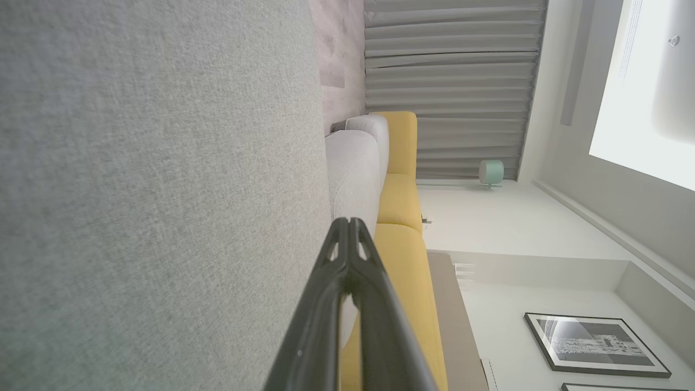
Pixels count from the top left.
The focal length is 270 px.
viewer distance to pixel x=223, y=201	0.162 m
viewer distance to pixel x=369, y=275	0.074 m
camera range to pixel x=133, y=344	0.111 m
